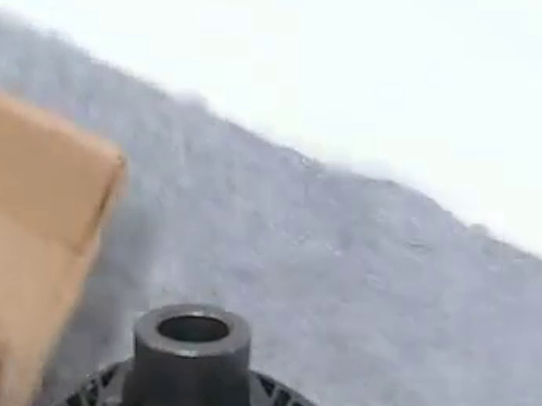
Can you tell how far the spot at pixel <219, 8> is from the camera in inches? 13.3 inches
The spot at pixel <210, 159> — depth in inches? 14.4 inches
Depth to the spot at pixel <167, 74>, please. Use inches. 14.3 inches
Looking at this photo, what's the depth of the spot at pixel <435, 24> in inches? 13.4 inches
